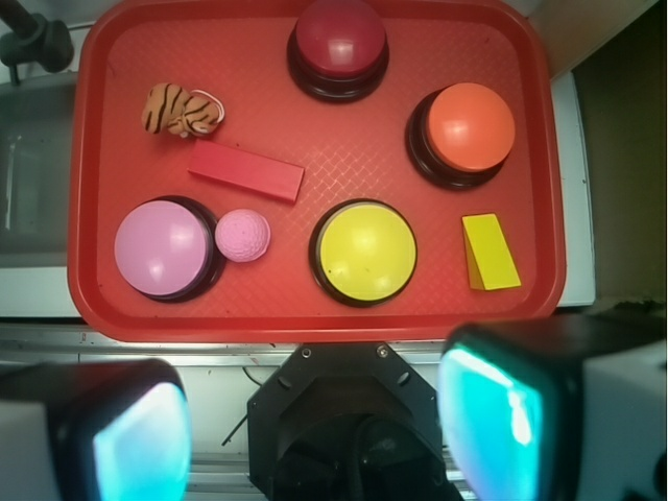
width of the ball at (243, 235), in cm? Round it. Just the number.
4

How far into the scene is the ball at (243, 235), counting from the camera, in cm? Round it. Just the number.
24

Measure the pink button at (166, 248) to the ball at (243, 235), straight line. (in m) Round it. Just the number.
0.06

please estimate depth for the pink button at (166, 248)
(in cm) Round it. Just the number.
24

